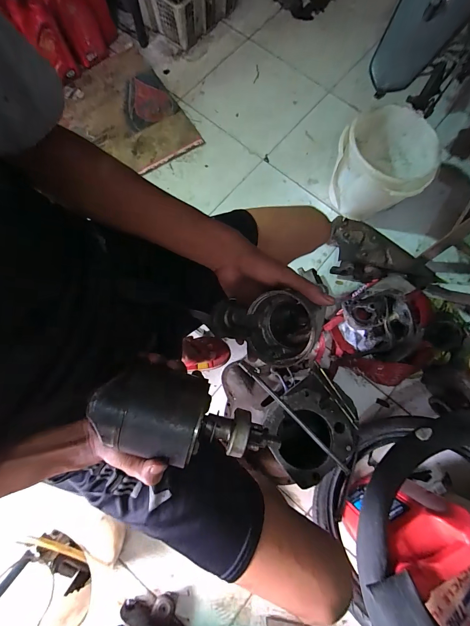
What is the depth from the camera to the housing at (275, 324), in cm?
37.2
